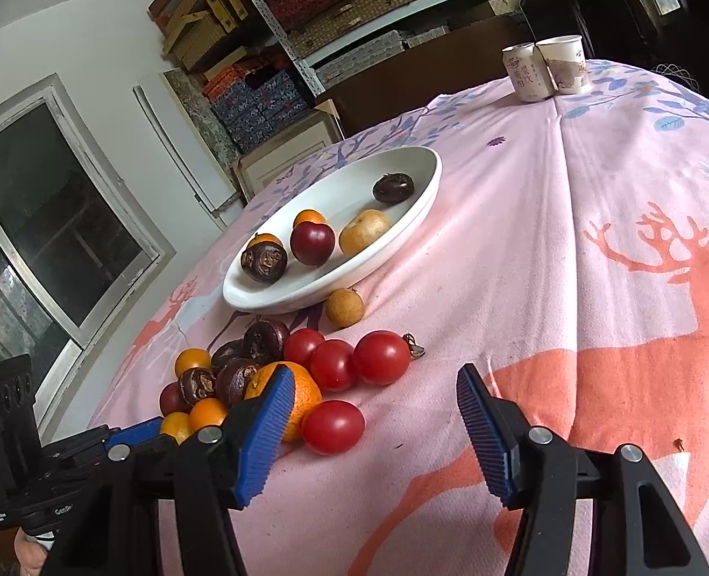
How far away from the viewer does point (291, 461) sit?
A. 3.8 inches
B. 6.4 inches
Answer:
B
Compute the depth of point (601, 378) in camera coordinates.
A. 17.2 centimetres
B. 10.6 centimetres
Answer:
B
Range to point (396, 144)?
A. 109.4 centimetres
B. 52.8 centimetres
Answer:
B
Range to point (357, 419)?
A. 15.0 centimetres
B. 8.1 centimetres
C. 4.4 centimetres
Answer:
A
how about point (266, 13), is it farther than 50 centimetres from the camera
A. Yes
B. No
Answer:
A
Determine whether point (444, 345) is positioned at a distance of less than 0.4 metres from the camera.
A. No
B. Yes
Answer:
B
